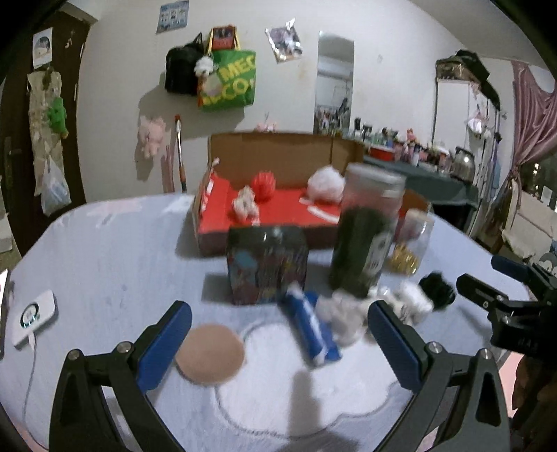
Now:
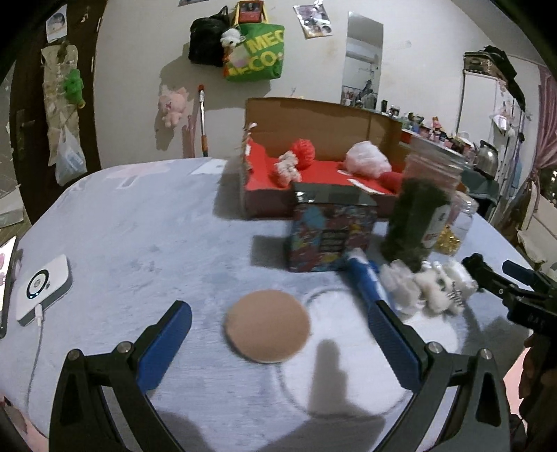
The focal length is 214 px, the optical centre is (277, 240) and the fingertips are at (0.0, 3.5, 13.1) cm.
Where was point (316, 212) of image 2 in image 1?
[246, 255]
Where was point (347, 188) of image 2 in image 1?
[279, 229]
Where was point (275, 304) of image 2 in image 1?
[216, 336]
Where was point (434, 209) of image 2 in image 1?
[372, 238]
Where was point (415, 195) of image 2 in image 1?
[353, 225]
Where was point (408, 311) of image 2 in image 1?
[346, 340]
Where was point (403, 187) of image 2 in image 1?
[342, 218]
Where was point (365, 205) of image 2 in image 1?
[293, 244]
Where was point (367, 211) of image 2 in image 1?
[296, 249]
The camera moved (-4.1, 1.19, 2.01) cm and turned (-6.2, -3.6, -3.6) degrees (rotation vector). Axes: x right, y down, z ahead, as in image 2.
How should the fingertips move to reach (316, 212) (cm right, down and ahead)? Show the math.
Match in image 1: (246, 255)
Lens distortion: small
With the camera's turn undone = (246, 255) rotated by (6.2, 3.6, 3.6) degrees = (260, 230)
Disparity in x = 260 - 316 = -56 px
Pixels from centre = 260 - 277 = -17 px
Depth = (focal length · move right - pixels from centre · move ahead) / disparity = (214 · (-4.1) - (-17) · 2.01) / (-56) = (-877.4 - (-34.17)) / (-56) = -843.23 / (-56) = 15.1 cm
Right of the camera = (x - centre x) · depth / focal length = (316 - 277) · 15.1 / 214 = 2.8 cm
Down from the camera = (y - centre y) · depth / focal length = (212 - 240) · 15.1 / 214 = -2.0 cm
Offset = (right, down, depth) - fingertips = (2.8, -2.0, 15.1) - (0.0, 3.5, 13.1) = (2.8, -5.5, 2.0) cm
Would the fingertips close on that exact spot? no
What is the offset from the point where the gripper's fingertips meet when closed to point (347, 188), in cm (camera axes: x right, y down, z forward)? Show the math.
Match in image 1: (279, 229)
Lens distortion: too large to triangulate
Estimated depth ≈ 16.9 cm
Right of the camera ≈ 5.8 cm
Down from the camera ≈ -4.4 cm
Offset = (right, down, depth) - fingertips = (5.8, -4.4, 16.9) - (0.0, 3.5, 13.1) = (5.8, -7.9, 3.8) cm
Would the fingertips close on that exact spot? no
